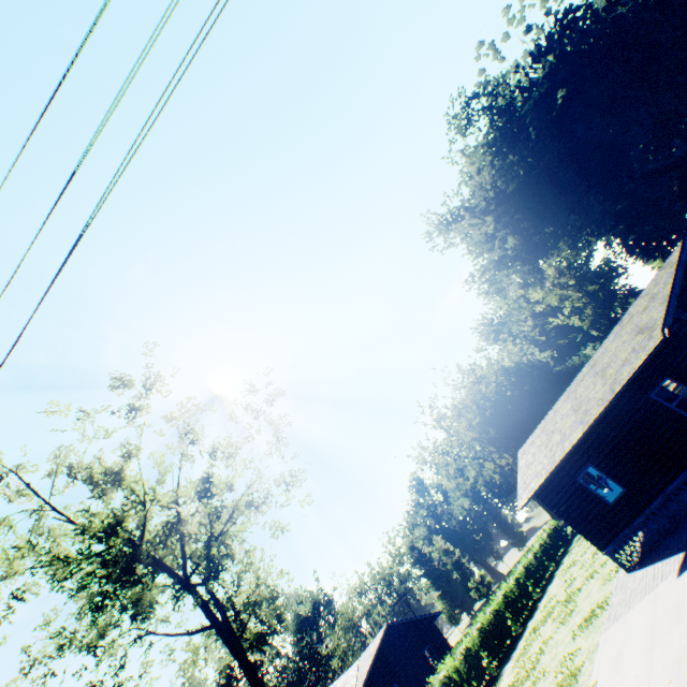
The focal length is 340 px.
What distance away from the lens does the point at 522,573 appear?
3184 cm

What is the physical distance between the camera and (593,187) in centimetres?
3378

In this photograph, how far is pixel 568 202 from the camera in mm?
35312

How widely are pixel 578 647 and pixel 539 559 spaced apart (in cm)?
2520

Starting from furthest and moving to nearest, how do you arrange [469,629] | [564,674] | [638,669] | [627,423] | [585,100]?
1. [585,100]
2. [469,629]
3. [627,423]
4. [564,674]
5. [638,669]

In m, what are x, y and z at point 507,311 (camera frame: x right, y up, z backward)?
(26.88, 5.20, -56.41)

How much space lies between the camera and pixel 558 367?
4347 cm

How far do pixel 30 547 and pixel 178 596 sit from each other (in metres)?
6.85

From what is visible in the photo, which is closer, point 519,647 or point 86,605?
point 86,605

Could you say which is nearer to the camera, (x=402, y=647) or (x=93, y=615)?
(x=93, y=615)

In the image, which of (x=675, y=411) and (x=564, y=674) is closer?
(x=564, y=674)

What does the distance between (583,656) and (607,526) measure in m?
5.38

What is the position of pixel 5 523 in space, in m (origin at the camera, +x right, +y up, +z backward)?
(-15.03, -8.01, -15.30)

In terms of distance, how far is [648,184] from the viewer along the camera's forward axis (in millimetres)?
38281

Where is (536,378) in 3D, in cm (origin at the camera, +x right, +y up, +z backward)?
(2202, -399, -3925)

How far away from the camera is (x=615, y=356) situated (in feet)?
55.6

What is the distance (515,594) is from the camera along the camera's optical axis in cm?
2925

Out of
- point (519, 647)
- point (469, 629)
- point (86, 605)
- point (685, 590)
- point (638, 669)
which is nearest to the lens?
point (638, 669)

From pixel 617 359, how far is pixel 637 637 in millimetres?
11074

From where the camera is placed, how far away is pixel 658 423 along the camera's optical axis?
1460 cm

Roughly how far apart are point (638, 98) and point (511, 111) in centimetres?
988

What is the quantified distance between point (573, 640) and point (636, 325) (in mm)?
14425

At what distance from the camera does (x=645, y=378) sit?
14.9m
